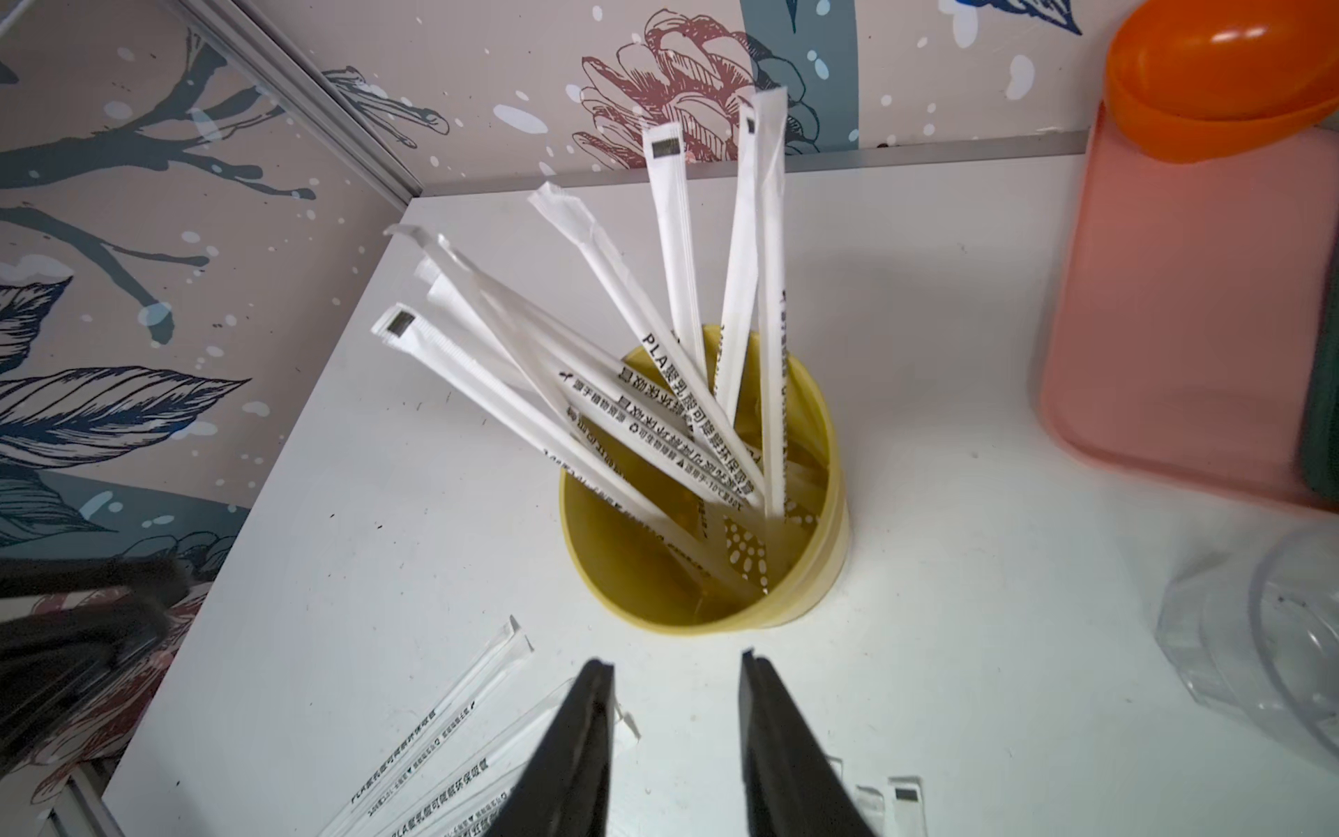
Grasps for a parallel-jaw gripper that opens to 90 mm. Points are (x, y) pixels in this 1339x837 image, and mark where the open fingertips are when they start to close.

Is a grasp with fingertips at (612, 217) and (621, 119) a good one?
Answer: No

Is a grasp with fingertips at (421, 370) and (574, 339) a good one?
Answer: Yes

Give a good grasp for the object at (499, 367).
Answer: [[607, 331], [616, 210]]

